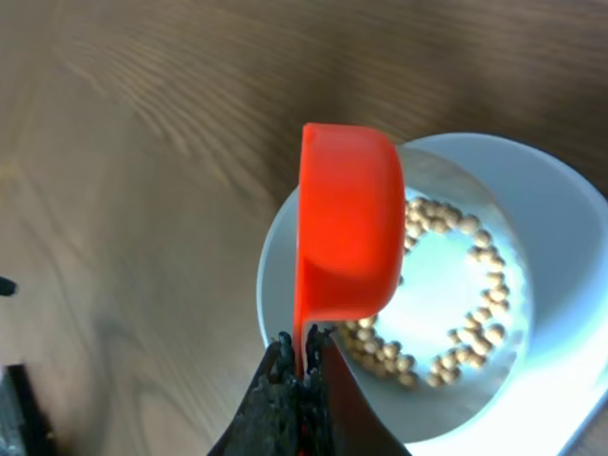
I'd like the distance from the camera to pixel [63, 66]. Around 25.2 inches.
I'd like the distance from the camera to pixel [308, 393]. Around 2.9 inches.
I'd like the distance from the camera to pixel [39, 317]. Around 21.6 inches.
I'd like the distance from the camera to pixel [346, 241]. Around 3.8 inches.
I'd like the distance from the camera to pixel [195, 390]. Around 13.5 inches.
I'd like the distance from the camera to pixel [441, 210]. Around 7.7 inches.
